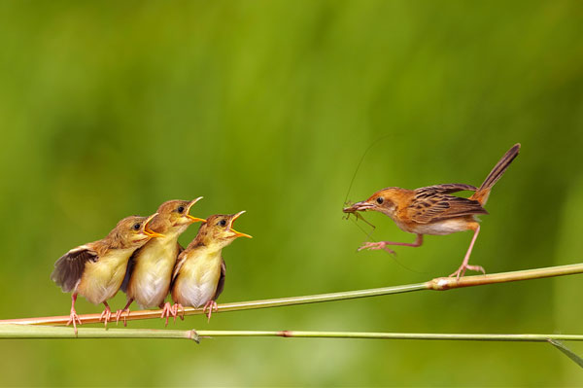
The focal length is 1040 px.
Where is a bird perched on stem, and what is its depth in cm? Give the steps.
Pixel: (434, 209)
Edge pixels: (345, 211), (516, 155)
Span in the image = √((516 − 345)² + (211 − 155)²) = 180 px
Physical span ≈ 9.4 cm
Depth = focal length × physical span / span in the image = 1040 × 9.4 / 180 = 54.3 cm
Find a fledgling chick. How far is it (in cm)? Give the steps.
Pixel: (157, 259)
Edge pixels: (119, 320), (182, 200)
Span in the image = √((182 − 119)² + (320 − 200)²) = 136 px
Physical span ≈ 7.8 cm
Depth = focal length × physical span / span in the image = 1040 × 7.8 / 136 = 59.6 cm
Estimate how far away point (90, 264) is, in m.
0.605
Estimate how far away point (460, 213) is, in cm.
54.4
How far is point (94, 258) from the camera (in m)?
0.606
